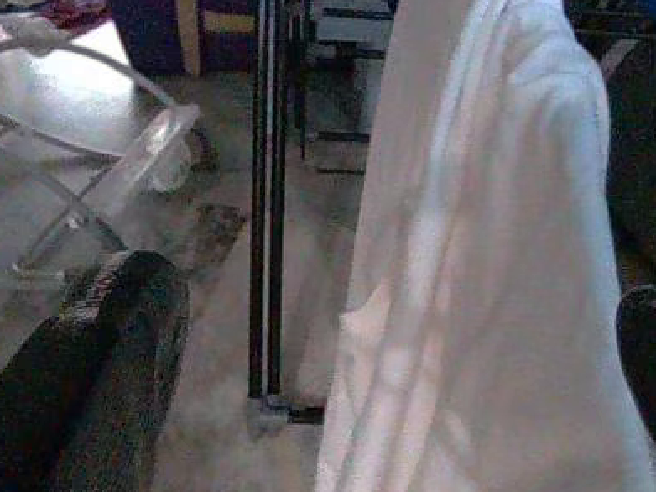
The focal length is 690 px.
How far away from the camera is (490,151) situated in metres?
0.229

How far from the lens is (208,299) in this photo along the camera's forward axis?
1.045 m

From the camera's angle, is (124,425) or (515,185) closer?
(124,425)

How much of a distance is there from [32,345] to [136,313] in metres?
0.012

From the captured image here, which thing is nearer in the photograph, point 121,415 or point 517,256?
point 121,415

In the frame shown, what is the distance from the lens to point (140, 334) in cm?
7.9

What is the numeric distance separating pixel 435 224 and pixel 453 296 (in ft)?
0.099

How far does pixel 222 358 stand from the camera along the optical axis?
0.957 m

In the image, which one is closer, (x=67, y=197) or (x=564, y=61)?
(x=564, y=61)

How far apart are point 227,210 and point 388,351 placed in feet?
3.274

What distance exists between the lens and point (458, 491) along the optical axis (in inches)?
8.09

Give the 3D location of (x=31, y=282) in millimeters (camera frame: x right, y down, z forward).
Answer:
(-438, 55, 1023)

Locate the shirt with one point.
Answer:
(489, 331)

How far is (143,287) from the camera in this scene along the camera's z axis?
0.272ft

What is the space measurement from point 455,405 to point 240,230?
0.986 metres

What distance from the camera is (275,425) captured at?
2.904ft

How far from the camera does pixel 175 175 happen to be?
1051 mm

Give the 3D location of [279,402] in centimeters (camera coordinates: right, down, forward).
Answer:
(-6.4, 20.8, 90.5)
